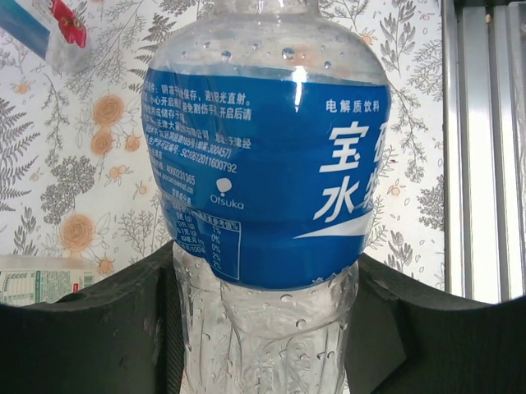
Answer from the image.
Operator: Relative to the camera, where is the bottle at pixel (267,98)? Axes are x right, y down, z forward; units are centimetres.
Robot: 0.1, -1.7, 5.6
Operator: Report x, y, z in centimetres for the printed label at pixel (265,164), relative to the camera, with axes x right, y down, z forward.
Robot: 0.1, -0.6, 6.0
